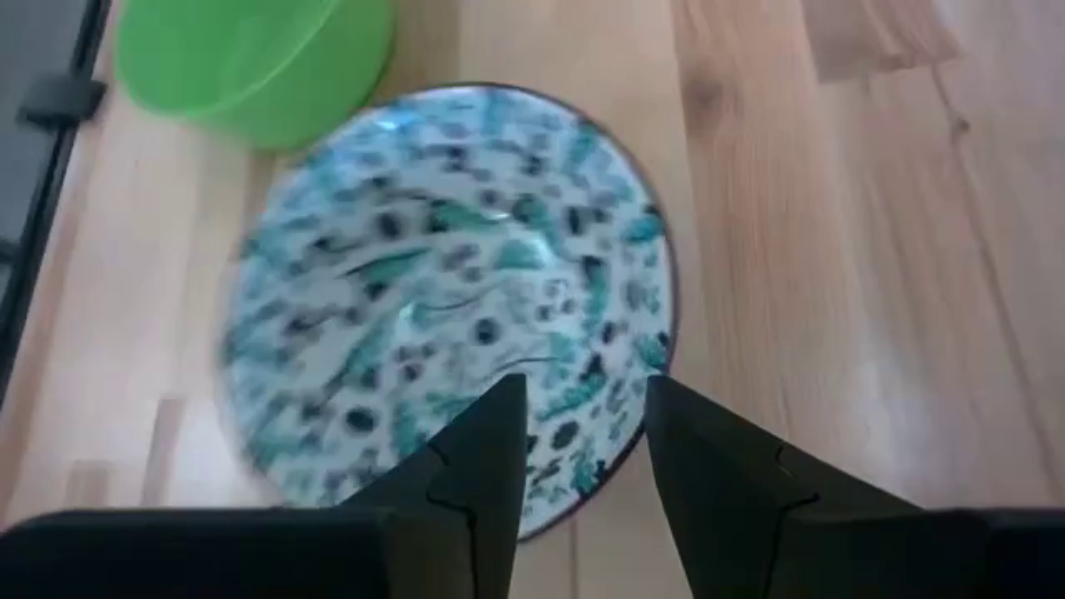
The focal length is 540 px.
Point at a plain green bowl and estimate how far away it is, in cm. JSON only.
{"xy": [250, 67], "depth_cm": 26.2}
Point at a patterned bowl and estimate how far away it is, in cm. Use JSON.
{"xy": [456, 260], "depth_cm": 17.2}
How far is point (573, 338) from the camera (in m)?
0.16
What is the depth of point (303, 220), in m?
0.16
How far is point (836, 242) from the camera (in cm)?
15.6
